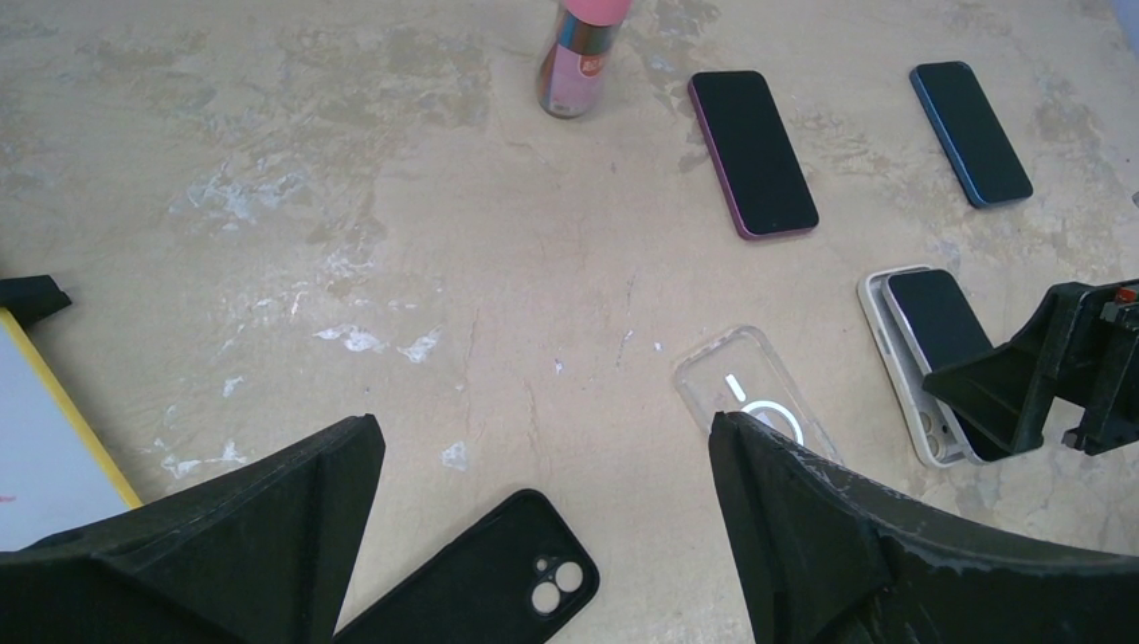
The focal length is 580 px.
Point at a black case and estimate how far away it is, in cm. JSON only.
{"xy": [461, 603], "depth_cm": 31.8}
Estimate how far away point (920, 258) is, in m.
0.470
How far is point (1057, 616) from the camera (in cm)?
4.8
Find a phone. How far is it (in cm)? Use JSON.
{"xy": [746, 134], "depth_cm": 45.2}
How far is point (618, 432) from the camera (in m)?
0.371
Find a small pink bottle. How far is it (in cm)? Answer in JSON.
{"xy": [571, 66], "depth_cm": 37.5}
